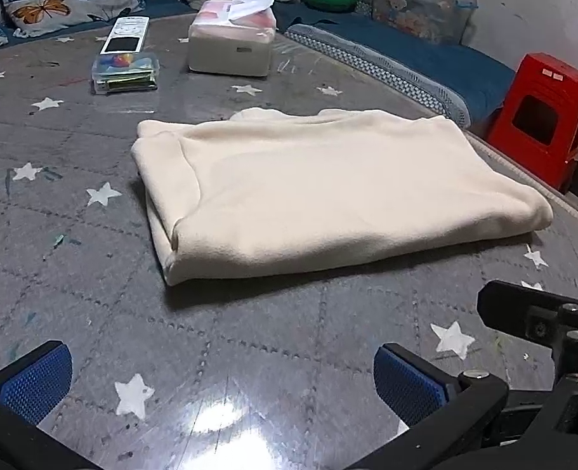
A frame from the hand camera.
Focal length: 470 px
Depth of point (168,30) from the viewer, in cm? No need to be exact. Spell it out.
fifty-nine centimetres
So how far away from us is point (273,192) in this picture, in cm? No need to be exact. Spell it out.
twenty-eight centimetres
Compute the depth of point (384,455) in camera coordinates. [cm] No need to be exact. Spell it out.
seven centimetres
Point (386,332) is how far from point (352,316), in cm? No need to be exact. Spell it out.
two centimetres
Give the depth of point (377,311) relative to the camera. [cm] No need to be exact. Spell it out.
twenty-five centimetres
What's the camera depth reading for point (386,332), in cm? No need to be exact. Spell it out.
twenty-four centimetres
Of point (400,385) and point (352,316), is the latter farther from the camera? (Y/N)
Y
